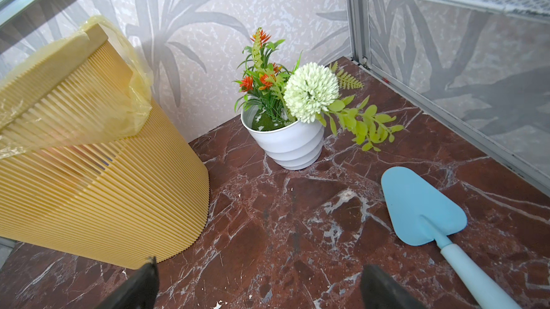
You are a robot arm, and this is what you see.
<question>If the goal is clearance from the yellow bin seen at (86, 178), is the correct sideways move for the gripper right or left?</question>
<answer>right</answer>
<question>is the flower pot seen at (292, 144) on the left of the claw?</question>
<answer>nope</answer>
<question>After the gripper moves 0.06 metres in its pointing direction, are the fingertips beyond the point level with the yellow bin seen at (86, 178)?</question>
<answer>nope</answer>
